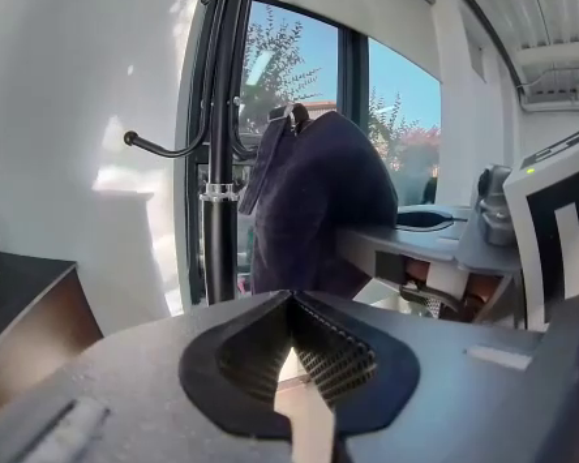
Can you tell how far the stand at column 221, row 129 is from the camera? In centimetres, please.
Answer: 21.7 cm
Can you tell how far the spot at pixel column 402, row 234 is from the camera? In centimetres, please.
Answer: 11.0 cm
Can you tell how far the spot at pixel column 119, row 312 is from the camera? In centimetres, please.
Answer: 46.7 cm
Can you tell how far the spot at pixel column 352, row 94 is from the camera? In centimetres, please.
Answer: 81.0 cm
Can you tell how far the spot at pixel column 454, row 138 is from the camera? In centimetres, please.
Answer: 105.1 cm
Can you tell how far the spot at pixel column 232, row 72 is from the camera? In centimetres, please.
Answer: 19.5 cm
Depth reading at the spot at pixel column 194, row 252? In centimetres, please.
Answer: 76.9 cm
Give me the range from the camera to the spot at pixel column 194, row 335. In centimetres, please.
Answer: 6.7 cm
